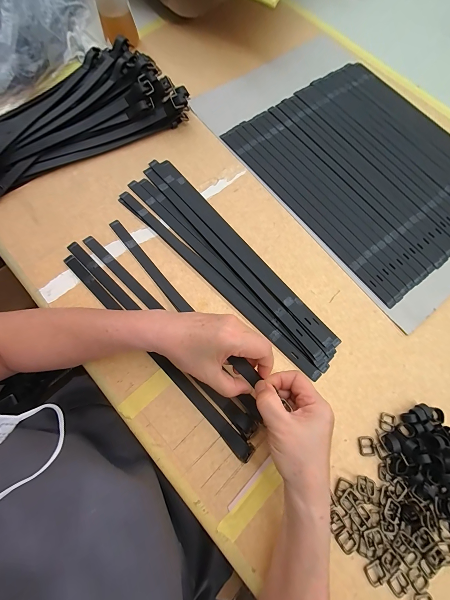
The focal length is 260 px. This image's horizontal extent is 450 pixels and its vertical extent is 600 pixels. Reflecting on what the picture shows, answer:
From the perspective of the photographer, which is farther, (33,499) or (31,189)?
(31,189)

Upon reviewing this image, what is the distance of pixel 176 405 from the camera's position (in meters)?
0.331

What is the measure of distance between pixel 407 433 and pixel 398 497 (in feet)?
0.240

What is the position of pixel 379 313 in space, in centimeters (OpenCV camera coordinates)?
(23.2, 2.0, 38.9)

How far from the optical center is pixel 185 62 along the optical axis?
614 millimetres

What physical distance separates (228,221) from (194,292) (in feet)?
0.435

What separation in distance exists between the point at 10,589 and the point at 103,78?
0.648 meters

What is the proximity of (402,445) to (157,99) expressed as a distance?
646 millimetres

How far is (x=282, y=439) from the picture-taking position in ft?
0.811

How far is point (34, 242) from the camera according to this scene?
387 mm

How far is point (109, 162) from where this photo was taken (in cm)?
44.5

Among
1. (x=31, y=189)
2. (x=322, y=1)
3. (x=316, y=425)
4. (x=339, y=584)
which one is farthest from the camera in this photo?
(x=322, y=1)

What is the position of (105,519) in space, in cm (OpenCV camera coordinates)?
(-10.2, 18.8, 22.2)

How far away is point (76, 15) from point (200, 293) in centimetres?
61.5

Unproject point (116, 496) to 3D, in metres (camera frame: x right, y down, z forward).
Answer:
(-0.101, 0.183, 0.242)

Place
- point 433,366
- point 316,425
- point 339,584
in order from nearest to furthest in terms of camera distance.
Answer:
1. point 316,425
2. point 339,584
3. point 433,366

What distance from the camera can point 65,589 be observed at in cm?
17.7

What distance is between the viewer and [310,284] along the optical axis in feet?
1.310

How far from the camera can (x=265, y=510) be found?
0.984 feet

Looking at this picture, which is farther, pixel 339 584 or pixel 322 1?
pixel 322 1

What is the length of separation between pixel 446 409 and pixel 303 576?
0.276 m

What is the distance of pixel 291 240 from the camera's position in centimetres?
42.0
